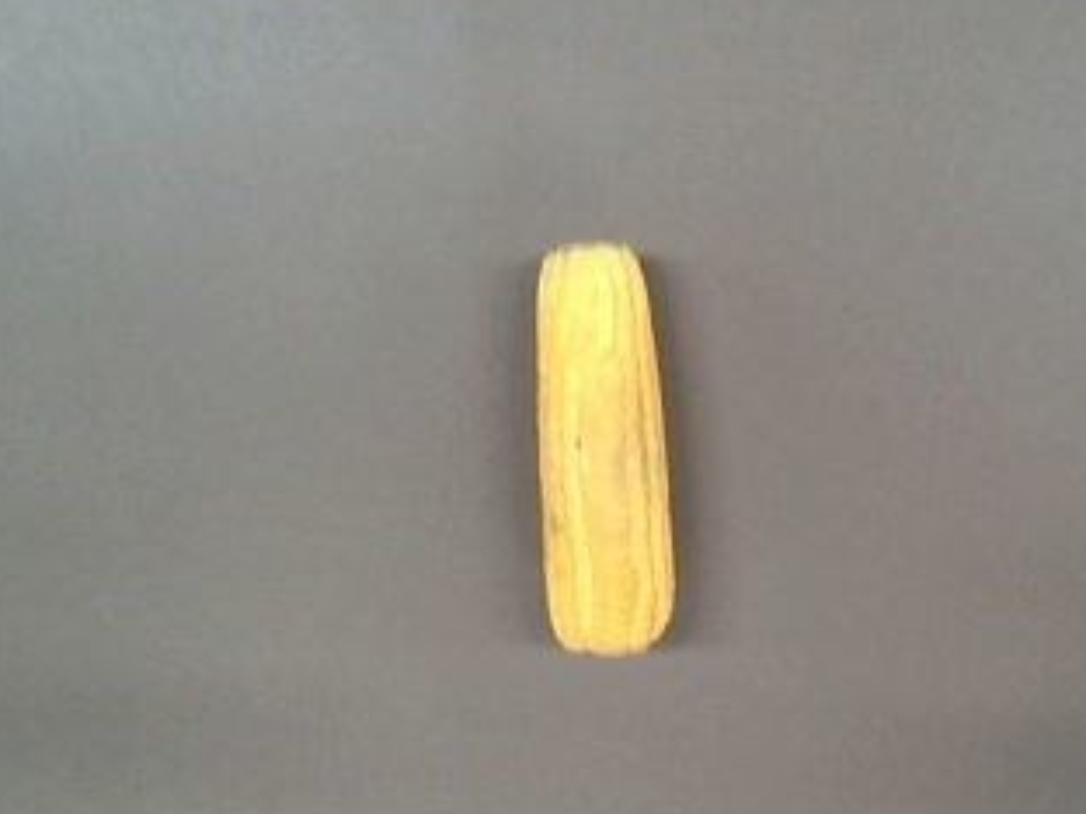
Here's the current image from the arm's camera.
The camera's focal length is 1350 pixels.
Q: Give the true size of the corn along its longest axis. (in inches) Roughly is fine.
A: I make the corn about 6 inches.
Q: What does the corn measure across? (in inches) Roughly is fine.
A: Roughly 2 inches.
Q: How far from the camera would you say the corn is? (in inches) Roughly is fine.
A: It's 19 inches away.
